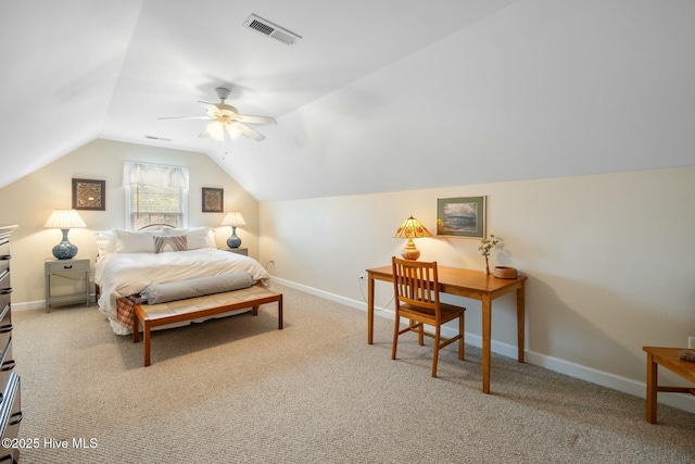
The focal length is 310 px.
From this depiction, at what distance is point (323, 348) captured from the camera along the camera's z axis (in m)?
3.01

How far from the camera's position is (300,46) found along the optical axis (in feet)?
7.04

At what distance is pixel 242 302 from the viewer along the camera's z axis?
326 centimetres

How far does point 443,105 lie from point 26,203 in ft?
17.2

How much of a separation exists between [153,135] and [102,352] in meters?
3.04

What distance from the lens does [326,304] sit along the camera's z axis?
4.41 m

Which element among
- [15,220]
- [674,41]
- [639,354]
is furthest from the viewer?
[15,220]

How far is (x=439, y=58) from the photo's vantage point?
7.17 feet

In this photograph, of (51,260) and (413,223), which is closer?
(413,223)

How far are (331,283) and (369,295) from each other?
1.64 m

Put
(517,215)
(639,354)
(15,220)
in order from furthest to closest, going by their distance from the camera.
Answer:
(15,220)
(517,215)
(639,354)

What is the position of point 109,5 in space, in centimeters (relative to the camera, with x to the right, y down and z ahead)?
(-125, -118, 164)

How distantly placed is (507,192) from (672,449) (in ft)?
6.31

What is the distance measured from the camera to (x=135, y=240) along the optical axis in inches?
171

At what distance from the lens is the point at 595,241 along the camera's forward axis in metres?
2.37

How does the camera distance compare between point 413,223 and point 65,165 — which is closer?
point 413,223

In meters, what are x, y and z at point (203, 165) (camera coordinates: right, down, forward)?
(-2.54, -1.17, 5.54)

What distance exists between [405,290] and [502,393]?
3.30 ft

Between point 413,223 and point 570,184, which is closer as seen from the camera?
point 570,184

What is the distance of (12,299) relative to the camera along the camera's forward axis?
404 centimetres

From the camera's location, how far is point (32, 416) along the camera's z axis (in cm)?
193

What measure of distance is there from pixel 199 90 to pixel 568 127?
3.08 metres

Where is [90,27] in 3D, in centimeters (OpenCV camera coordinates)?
(-142, -113, 174)
